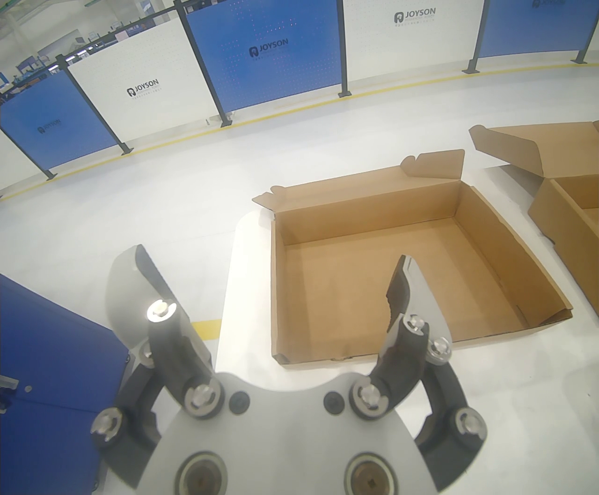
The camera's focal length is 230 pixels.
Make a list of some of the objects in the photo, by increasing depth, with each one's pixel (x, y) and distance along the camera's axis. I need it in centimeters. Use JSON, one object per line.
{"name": "open cardboard box", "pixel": [338, 244], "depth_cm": 39.6}
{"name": "white barrier panel", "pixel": [383, 37], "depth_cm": 221.1}
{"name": "blue barrier panel", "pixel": [252, 52], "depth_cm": 227.6}
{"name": "white barrier panel", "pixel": [152, 80], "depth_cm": 238.6}

